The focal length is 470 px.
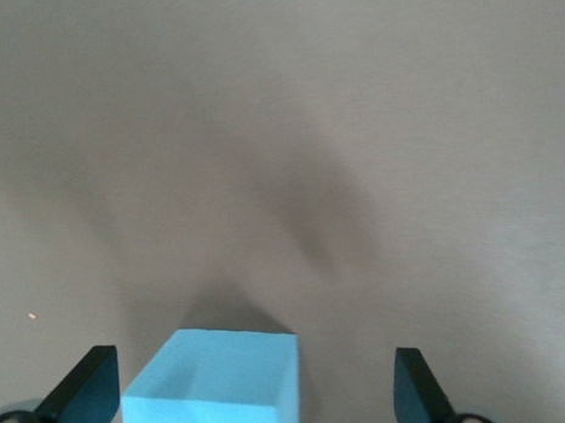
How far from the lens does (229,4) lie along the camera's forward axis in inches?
7.83

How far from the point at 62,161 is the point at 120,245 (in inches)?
1.94

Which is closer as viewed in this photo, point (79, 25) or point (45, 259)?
point (79, 25)

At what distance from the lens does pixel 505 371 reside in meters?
0.212

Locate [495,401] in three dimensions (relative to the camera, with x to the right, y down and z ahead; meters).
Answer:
(0.097, 0.087, 0.215)

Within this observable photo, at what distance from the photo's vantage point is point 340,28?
19.4cm

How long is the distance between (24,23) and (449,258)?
22.1 cm

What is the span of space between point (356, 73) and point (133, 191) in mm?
116

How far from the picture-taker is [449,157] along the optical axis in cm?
19.8

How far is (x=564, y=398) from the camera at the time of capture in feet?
0.689

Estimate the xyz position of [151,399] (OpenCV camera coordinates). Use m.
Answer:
(-0.048, 0.069, 0.174)

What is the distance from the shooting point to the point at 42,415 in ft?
0.380

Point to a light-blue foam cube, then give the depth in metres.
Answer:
(211,407), 0.171 metres

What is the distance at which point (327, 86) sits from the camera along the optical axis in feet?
0.654

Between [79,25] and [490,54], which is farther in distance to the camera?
[79,25]

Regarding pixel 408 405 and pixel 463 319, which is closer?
pixel 408 405

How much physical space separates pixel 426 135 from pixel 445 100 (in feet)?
0.053

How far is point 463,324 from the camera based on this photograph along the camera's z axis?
0.691 ft
